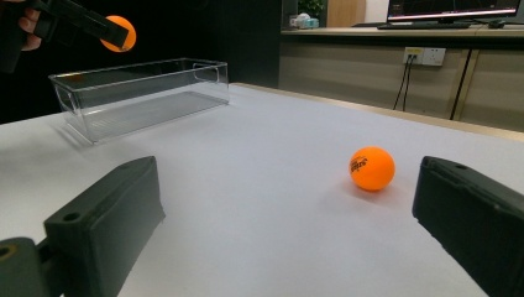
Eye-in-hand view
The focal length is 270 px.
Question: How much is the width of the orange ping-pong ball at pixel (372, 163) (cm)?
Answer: Just about 3.8 centimetres.

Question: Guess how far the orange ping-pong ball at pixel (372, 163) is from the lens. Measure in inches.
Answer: 9.2 inches, roughly.

